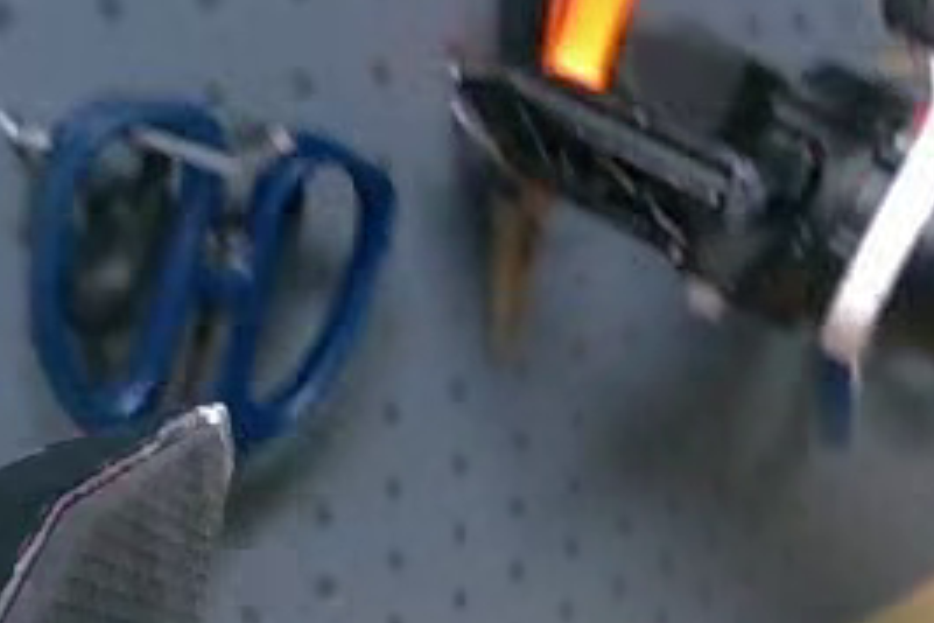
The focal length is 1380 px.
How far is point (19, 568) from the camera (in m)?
0.072
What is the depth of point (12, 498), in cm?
7.9
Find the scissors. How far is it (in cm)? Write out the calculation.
Location: (169, 218)
Edge pixels: (32, 253), (372, 291)
Apparent span = √((372 - 32)² + (291 - 253)²) = 342 px
True span ≈ 7.8 cm
Distance from the camera = focal length · true span / apparent span = 1380 · 7.8 / 342 = 31.5 cm
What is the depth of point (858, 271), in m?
0.335
